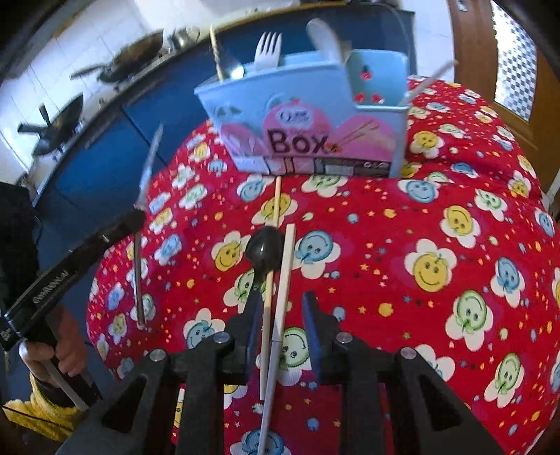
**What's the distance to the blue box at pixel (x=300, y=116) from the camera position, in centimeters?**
14.8 centimeters

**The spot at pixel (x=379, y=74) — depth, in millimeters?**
134 millimeters

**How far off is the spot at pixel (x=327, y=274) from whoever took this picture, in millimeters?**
145 millimeters

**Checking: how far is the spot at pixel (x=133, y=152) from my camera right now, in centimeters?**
55.7 centimeters

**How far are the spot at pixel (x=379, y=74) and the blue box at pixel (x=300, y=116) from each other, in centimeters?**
9.2 centimeters

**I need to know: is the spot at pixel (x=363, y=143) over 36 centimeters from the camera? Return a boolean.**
False

